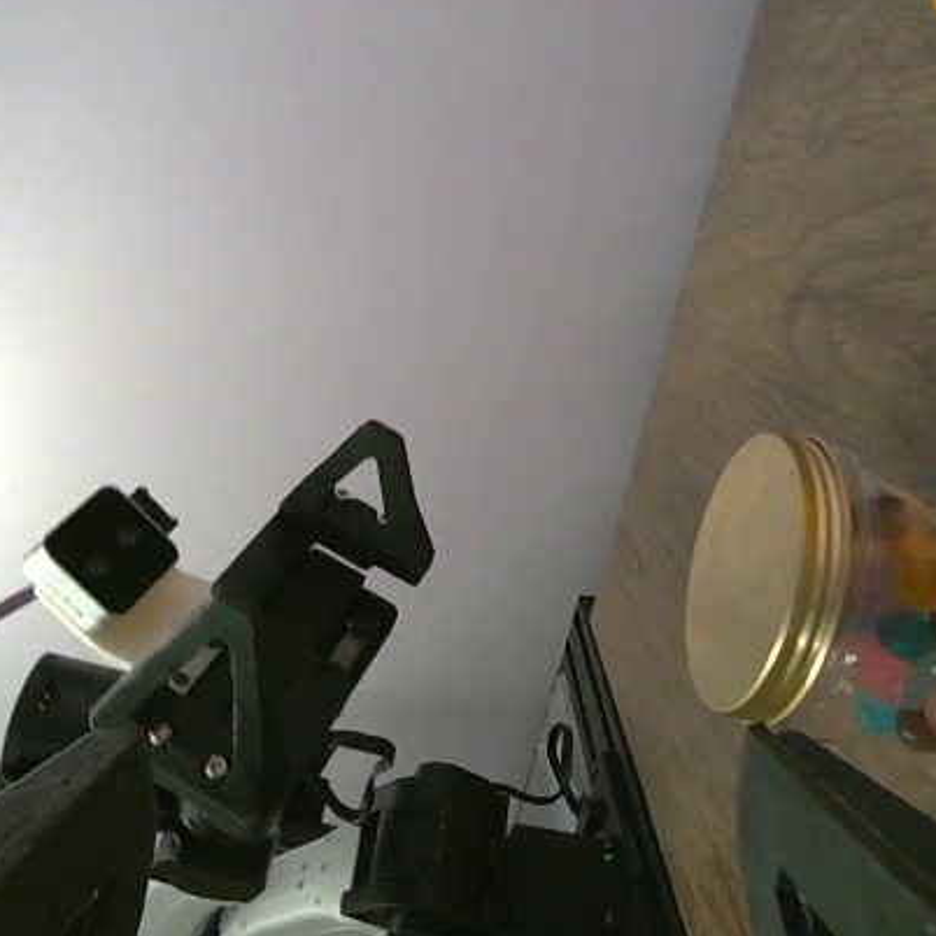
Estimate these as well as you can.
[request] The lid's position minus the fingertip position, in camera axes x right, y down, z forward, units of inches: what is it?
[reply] (3.5, -0.3, 5.7)
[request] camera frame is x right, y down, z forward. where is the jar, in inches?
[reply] (4.3, 1.5, 8.9)
